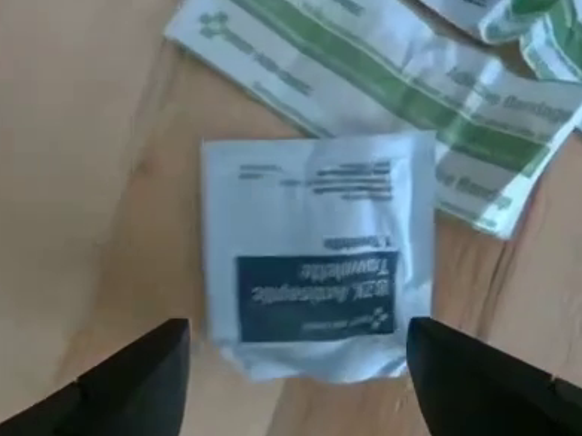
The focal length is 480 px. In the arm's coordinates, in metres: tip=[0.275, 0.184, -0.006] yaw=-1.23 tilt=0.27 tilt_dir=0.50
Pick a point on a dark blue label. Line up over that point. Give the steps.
Dark blue label: pixel (319, 268)
Spot straight below the gripper: (307, 334)
Error right in the image ≈ 0.002 m
Error up in the image ≈ 0.015 m
Image right, in the arm's axes = (cos(yaw), sin(yaw)) = (cos(-1.23), sin(-1.23)) = (0.334, -0.942)
Image up, in the arm's axes = (-sin(yaw), cos(yaw)) = (0.942, 0.334)
Move = error right · image right + error up · image up = 0.002 · (0.334, -0.942) + 0.015 · (0.942, 0.334) = (0.015, 0.003) m
New position = tip + move = (0.275, 0.184) + (0.015, 0.003) = (0.290, 0.187) m
Length of the move = √(0.015² + 0.003²) = 0.015 m
Lined up already (within 0.02 m)? 0.015 < 0.02, so yes
